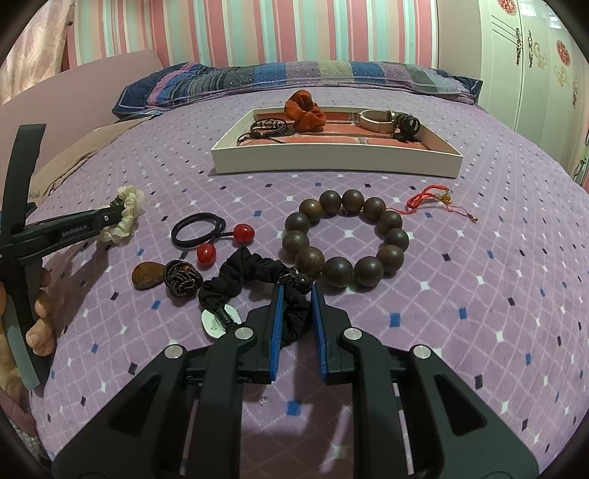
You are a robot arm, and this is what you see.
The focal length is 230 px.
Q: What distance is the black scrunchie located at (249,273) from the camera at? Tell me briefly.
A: In this image, the depth of the black scrunchie located at (249,273) is roughly 5.3 inches.
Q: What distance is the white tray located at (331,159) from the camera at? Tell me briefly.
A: In this image, the depth of the white tray located at (331,159) is roughly 9.9 inches.
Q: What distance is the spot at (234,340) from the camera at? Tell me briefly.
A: In this image, the depth of the spot at (234,340) is roughly 2.8 inches.
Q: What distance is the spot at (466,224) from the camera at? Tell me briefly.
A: In this image, the depth of the spot at (466,224) is roughly 6.8 inches.
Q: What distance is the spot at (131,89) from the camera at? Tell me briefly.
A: In this image, the depth of the spot at (131,89) is roughly 37.2 inches.
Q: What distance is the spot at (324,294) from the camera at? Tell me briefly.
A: In this image, the depth of the spot at (324,294) is roughly 5.4 inches.
